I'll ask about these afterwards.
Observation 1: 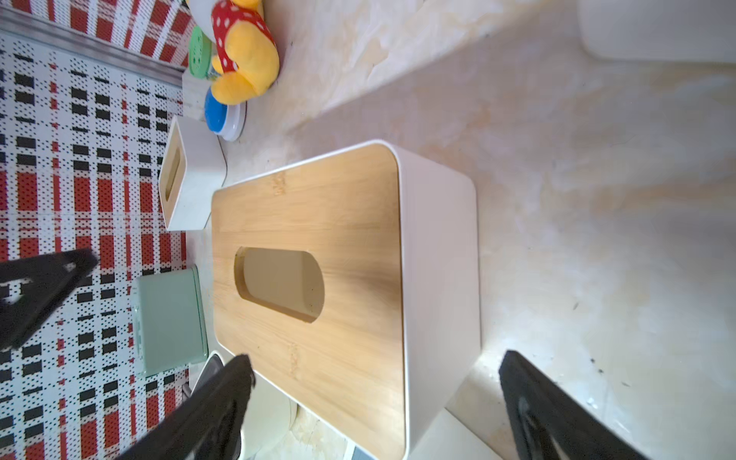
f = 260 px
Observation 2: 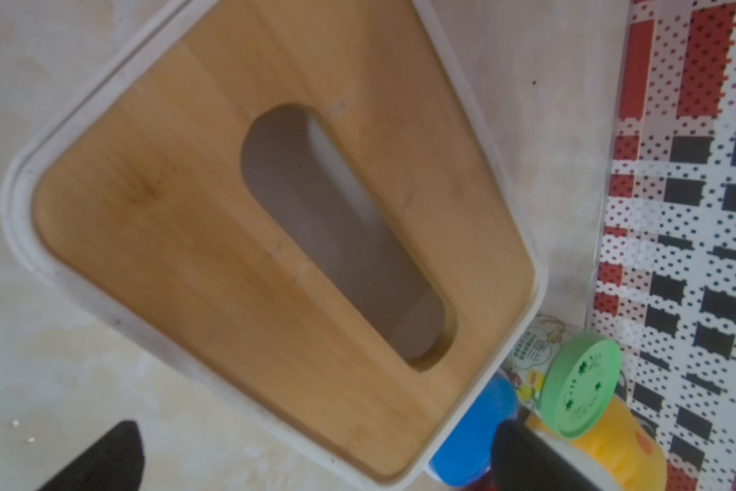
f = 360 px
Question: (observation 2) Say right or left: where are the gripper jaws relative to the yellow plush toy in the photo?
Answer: Left

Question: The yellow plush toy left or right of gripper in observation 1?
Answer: Left

